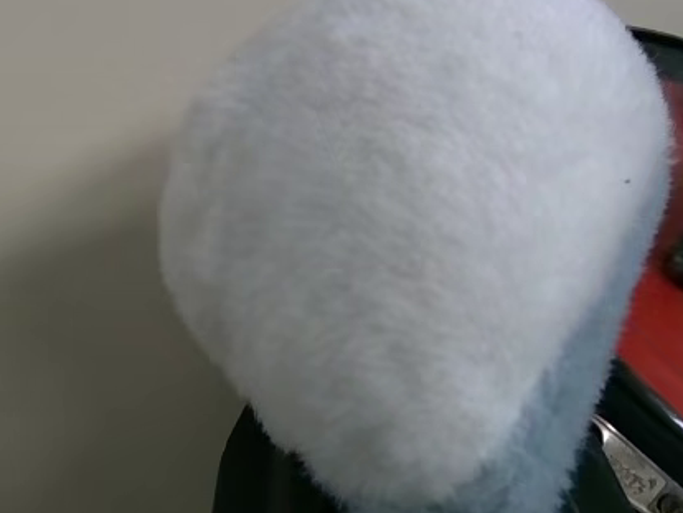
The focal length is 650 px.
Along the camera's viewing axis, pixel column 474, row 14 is 0.068 m out.
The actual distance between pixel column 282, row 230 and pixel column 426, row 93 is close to 0.020 m.
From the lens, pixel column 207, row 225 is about 0.072 m away.
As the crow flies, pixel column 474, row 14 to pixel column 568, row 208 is 0.023 m.
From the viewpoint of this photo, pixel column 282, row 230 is 0.064 m away.
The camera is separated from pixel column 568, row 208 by 0.063 m.
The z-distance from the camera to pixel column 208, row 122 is 0.076 m.
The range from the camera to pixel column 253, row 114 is 0.071 m.
